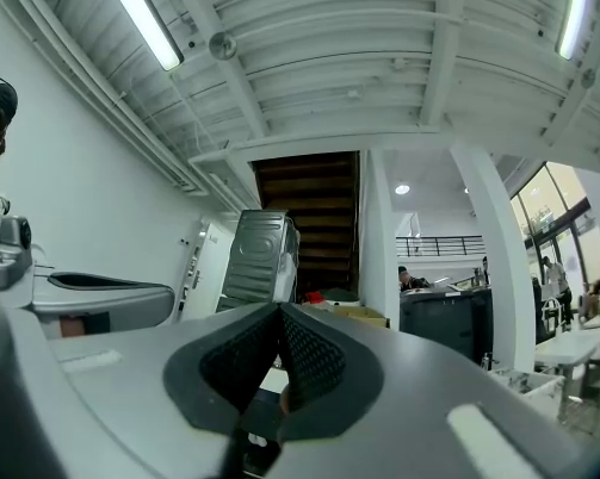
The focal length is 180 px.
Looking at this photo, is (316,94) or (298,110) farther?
(298,110)

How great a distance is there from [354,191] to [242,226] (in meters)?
1.33

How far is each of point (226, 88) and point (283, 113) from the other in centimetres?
60.6

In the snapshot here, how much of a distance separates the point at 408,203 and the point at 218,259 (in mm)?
5781

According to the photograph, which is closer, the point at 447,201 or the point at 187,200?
the point at 187,200

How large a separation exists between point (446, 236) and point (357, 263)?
4.98m

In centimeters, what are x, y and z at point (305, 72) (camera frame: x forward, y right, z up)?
(112.0, 8.2, 135.5)

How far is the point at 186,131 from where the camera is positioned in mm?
1699

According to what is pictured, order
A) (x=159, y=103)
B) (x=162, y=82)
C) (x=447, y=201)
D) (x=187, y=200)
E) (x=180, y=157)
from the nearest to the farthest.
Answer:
(x=162, y=82)
(x=159, y=103)
(x=180, y=157)
(x=187, y=200)
(x=447, y=201)

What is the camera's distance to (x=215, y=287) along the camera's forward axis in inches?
124.89

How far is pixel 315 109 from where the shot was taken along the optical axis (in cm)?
144.9

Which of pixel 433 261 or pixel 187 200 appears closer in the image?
pixel 187 200

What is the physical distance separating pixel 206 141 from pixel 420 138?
7.710ft

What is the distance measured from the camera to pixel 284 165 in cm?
200.4

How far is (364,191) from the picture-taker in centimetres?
215.6

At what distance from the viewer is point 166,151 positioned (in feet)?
5.36

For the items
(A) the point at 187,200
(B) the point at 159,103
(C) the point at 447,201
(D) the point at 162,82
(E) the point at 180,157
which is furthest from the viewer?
(C) the point at 447,201

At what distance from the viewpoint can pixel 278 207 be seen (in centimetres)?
234.2

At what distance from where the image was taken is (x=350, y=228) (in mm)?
2366

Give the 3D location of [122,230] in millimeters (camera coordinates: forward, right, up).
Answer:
(1588, -2113, 46)

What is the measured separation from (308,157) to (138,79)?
207.5 centimetres

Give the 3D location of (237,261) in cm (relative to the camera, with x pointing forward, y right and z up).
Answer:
(149.9, -52.8, -19.7)

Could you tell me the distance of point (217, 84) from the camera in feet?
3.89
